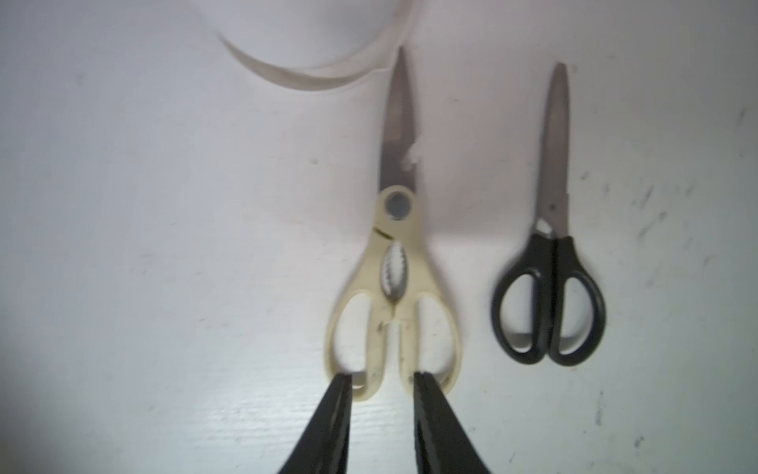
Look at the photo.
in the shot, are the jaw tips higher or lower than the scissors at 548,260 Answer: lower
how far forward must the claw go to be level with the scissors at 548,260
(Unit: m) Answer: 0.075
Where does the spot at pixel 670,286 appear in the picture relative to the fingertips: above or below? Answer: above
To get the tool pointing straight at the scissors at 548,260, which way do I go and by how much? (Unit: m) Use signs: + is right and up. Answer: 0.102, 0.004
